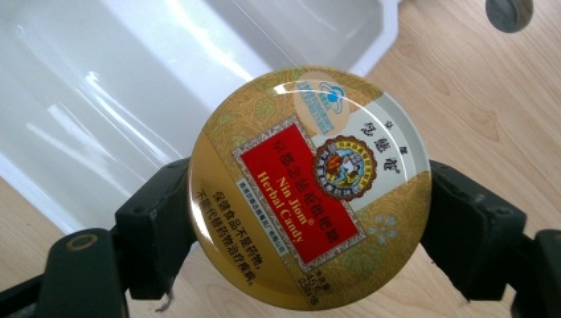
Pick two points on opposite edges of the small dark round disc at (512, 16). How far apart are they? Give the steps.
True size ≈ 4.4 cm
Opposite edges: (487, 16), (531, 16)
Size in the image = 531 − 487 = 44 px
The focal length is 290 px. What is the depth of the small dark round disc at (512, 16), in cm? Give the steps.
Depth = focal length × true size ÷ size in the image = 290 × 4.4 ÷ 44 = 29.0 cm
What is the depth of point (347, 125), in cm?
7.8
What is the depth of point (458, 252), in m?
0.074
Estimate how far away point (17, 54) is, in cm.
23.3
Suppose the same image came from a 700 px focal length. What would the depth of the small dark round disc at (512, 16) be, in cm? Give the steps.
Depth = focal length × true size ÷ size in the image = 700 × 4.4 ÷ 44 = 70.0 cm
